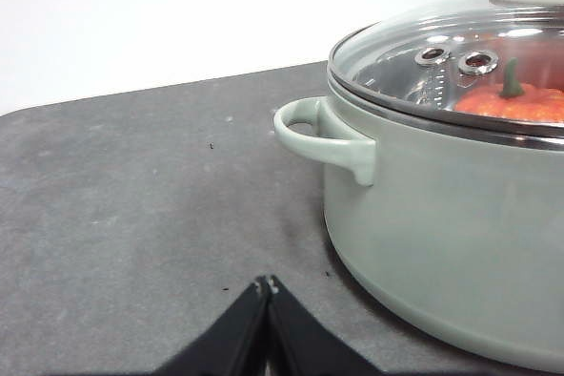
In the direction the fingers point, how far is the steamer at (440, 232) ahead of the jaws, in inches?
The remaining forward travel before the fingers are even with the steamer at (440, 232) is 2.4in.
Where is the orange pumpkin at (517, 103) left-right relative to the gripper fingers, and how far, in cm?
The lateral shift required before the jaws line up with the orange pumpkin at (517, 103) is 14.8cm to the right.
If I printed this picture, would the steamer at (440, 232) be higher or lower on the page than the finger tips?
In the picture, the steamer at (440, 232) appears higher than the finger tips.
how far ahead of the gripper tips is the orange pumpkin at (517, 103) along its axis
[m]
In the gripper's forward direction, the gap from the tips to the orange pumpkin at (517, 103) measures 0.146m.
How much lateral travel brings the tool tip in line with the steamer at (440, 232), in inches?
The lateral move that lines the hand up with the steamer at (440, 232) is 3.0in to the right.
